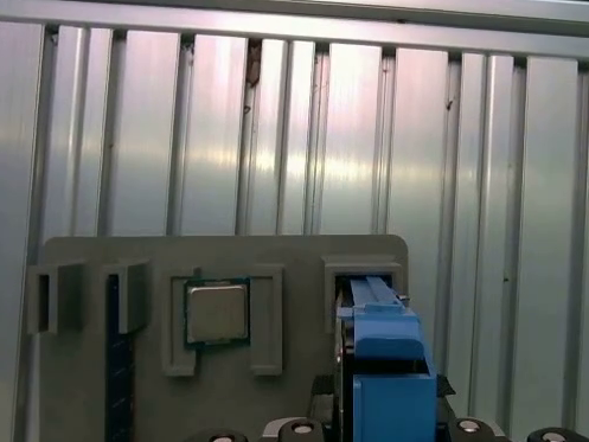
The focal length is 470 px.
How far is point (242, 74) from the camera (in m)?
0.28
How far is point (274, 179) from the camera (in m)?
0.28
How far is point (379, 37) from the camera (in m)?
0.28
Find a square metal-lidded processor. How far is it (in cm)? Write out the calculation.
Pixel: (215, 303)
Endpoints: (186, 313), (247, 313)
Span in the image = 247 - 186 = 61 px
Actual span ~ 3.2 cm
Depth = focal length * actual span / span in the image = 470 * 3.2 / 61 = 24.7 cm
